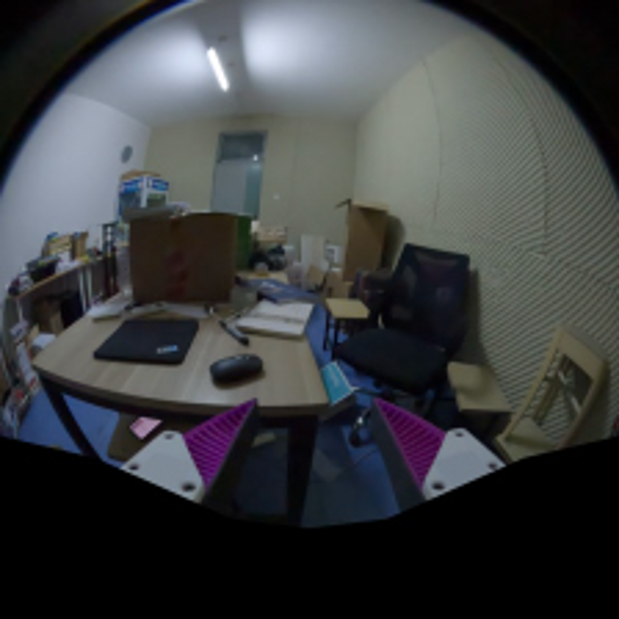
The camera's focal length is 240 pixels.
Q1. Estimate how far from the lens pixel (332, 451) is. I need it in meters.
A1. 1.00

Q2. which of pixel (352, 266) and pixel (344, 305) does the camera see from farther away
A2. pixel (352, 266)

Q3. Would pixel (440, 247) be more than 3 meters from the camera in this shot?
A3. Nope

Q4. Camera-to-pixel (161, 457) range? I need it in meters.
A4. 0.07

Q5. the depth at pixel (310, 150)? I need it in meters.
A5. 3.43

Q6. So how far away from us is pixel (496, 233) in this picture? I need it in meters.
A6. 0.96

Q7. how far apart pixel (344, 305) and pixel (440, 247)
I need it in meters.
A7. 0.86

